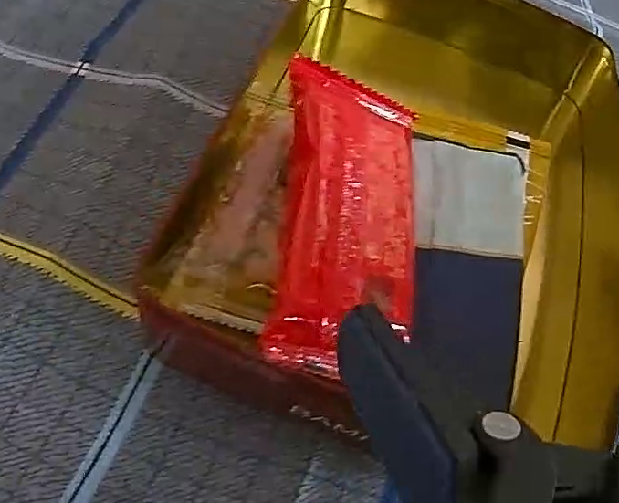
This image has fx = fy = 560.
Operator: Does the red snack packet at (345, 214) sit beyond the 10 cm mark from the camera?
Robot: Yes.
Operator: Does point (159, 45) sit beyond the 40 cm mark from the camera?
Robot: No.
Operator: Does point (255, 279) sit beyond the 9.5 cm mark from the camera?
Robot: Yes.
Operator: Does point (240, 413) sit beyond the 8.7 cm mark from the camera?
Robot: Yes.
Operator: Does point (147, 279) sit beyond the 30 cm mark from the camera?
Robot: No.
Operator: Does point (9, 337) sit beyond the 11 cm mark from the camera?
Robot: Yes.
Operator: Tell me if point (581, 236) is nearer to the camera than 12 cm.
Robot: No.
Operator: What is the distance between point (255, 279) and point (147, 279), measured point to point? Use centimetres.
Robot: 3.6 cm.
